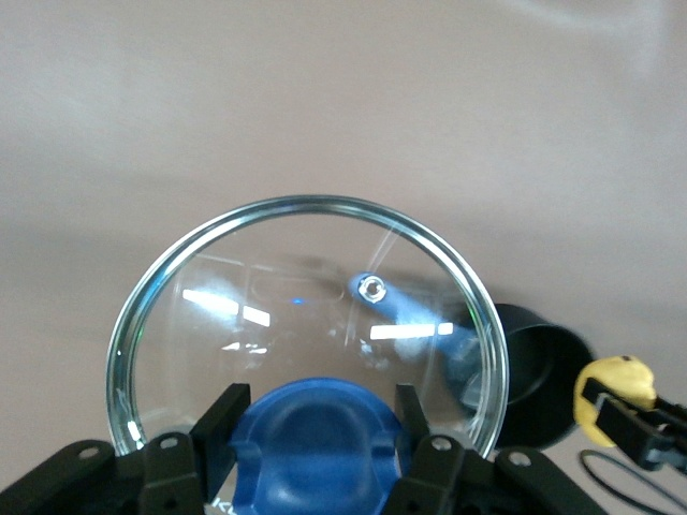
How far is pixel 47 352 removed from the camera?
0.484 m

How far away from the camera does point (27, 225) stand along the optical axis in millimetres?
448

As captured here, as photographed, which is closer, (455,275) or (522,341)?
(455,275)

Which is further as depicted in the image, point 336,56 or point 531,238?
point 531,238

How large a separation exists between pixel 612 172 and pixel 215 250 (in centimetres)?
48.8

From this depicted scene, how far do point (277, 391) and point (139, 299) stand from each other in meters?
0.069

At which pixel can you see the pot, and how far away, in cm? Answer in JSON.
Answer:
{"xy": [542, 376], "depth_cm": 56.2}

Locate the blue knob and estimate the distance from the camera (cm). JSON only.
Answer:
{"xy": [318, 430], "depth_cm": 14.3}

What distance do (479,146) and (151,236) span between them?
0.391m

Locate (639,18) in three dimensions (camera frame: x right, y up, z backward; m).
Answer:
(0.337, 0.280, -0.476)

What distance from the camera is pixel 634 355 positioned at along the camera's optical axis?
58.6 cm

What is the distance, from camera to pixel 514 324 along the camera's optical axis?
480mm

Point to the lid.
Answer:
(311,311)

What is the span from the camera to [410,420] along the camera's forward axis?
0.425 ft

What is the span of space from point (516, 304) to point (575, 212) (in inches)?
5.38

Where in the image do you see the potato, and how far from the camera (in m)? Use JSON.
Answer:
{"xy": [613, 388], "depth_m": 0.383}

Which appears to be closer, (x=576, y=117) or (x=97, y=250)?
(x=97, y=250)

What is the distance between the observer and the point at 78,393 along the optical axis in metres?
0.501

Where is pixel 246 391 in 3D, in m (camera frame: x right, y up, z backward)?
(-0.038, -0.048, -0.155)

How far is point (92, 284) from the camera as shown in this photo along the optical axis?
471mm

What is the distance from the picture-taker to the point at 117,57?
1.382 ft
